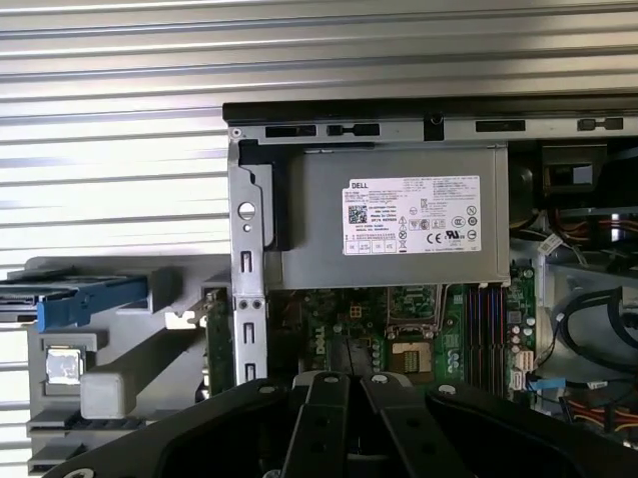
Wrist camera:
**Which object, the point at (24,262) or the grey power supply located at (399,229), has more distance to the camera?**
the point at (24,262)

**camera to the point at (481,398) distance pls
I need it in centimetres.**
10.6 cm

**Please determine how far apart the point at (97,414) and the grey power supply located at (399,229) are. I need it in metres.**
0.214 m

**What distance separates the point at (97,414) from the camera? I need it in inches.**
9.4 in

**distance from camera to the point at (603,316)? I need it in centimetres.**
38.2 cm

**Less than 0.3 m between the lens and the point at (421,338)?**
no

